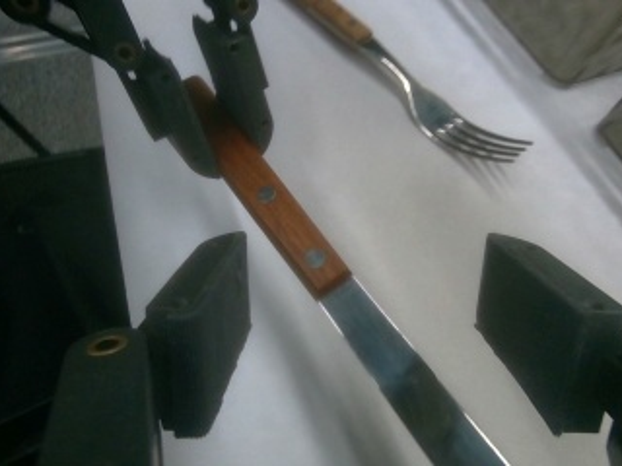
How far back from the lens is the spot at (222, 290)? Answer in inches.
About 3.2 inches.
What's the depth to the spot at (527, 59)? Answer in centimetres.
About 24.1 centimetres.
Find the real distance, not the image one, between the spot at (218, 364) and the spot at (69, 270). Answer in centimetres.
About 17.4 centimetres.
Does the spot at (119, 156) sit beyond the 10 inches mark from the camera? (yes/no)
No.
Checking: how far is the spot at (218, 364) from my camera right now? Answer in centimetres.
About 7.7 centimetres.
